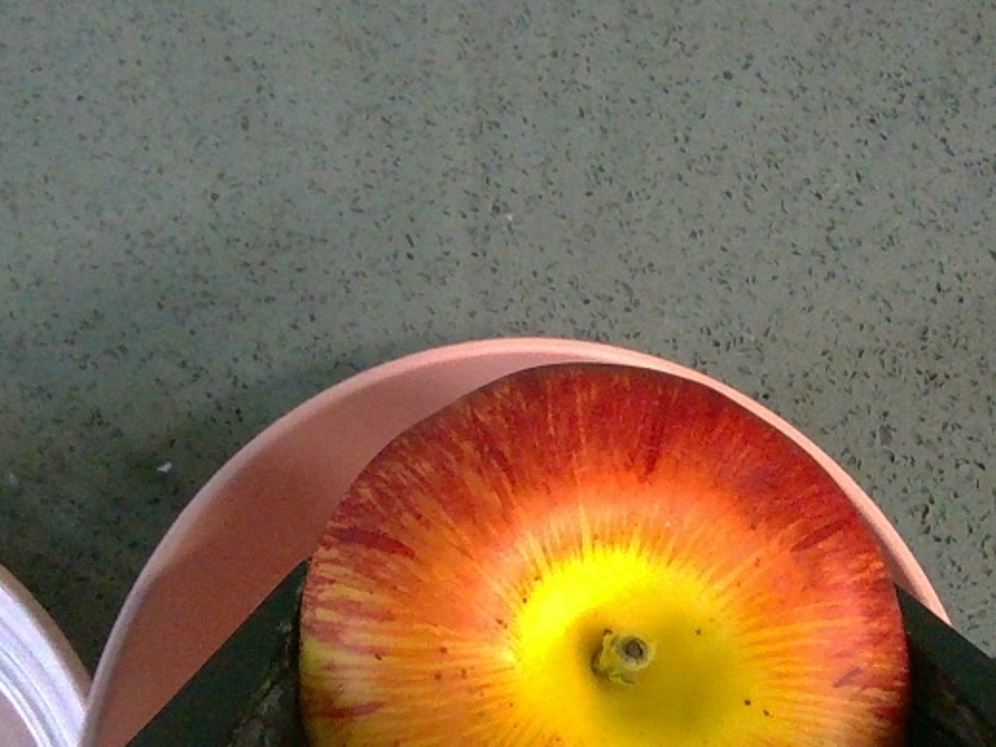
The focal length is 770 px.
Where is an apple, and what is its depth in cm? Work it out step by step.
Location: (600, 617)
Edge pixels: (303, 611), (897, 611)
Apparent span = 897 − 303 = 594 px
Actual span ≈ 6.0 cm
Distance from the camera = focal length × actual span / apparent span = 770 × 6.0 / 594 = 7.8 cm
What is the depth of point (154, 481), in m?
0.184
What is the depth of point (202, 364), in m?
0.198
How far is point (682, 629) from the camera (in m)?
0.074
